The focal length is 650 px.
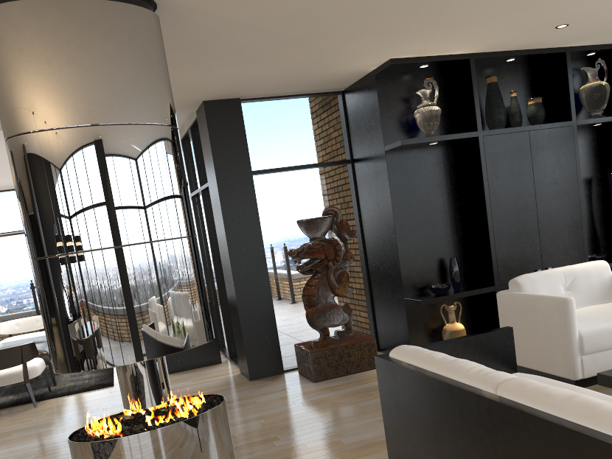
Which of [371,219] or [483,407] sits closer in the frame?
[483,407]

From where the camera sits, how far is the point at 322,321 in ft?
19.8

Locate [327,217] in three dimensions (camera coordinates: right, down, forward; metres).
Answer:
(0.20, -0.11, 6.10)

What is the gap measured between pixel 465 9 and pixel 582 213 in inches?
105

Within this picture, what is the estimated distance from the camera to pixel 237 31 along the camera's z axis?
439cm

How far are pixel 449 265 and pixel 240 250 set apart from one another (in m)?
2.03

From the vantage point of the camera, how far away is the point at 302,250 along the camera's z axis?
20.1 ft

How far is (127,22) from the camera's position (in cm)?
343

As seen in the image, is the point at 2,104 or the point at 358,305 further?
the point at 358,305

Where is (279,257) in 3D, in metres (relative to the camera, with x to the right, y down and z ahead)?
(-0.27, 0.29, 6.64)

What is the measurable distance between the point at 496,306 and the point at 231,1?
367 centimetres

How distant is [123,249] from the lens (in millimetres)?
3297

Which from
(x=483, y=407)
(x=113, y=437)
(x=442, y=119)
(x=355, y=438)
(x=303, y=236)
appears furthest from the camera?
(x=303, y=236)

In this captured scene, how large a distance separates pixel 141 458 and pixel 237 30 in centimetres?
271

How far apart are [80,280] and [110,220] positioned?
0.33m

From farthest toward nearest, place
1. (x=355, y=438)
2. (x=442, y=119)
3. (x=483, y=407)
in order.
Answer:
1. (x=442, y=119)
2. (x=355, y=438)
3. (x=483, y=407)

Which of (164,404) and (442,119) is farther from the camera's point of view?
(442,119)

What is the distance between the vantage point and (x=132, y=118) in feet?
11.1

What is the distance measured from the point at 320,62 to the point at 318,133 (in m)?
1.35

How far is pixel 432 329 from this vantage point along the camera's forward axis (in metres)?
6.17

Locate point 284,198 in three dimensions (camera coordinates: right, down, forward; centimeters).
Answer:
(-22, -31, 668)

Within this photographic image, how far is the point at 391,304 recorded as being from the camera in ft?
20.9

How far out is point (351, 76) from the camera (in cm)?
626
